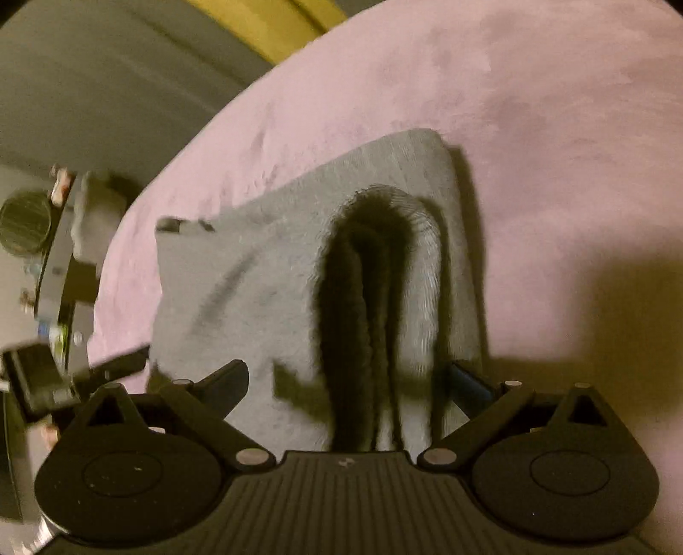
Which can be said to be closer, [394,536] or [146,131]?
[394,536]

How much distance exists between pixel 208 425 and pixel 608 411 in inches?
4.15

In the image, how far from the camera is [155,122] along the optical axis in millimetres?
1059

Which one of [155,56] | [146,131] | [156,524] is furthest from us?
[146,131]

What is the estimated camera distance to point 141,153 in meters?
1.217

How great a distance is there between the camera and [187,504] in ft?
0.131

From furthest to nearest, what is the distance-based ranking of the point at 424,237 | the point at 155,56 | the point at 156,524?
the point at 155,56 → the point at 424,237 → the point at 156,524

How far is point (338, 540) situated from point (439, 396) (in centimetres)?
8.9

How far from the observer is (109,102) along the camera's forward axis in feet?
2.852

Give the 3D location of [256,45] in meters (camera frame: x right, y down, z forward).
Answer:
(-0.317, -0.847, 0.812)

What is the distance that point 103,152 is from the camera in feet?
3.762

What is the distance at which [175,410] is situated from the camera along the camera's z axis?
0.071 m

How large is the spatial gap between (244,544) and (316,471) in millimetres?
22

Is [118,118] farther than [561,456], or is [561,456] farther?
[118,118]

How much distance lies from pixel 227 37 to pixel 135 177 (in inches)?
39.89

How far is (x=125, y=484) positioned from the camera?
0.040 metres

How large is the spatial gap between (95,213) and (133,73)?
2.712 feet

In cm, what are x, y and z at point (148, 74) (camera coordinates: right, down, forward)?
(-76.9, -83.6, 81.5)

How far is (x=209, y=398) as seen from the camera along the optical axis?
9.5cm

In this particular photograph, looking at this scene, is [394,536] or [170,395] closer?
[394,536]

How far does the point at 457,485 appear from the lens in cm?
4.8

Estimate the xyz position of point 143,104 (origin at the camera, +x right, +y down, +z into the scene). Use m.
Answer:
(-0.861, -0.786, 0.945)
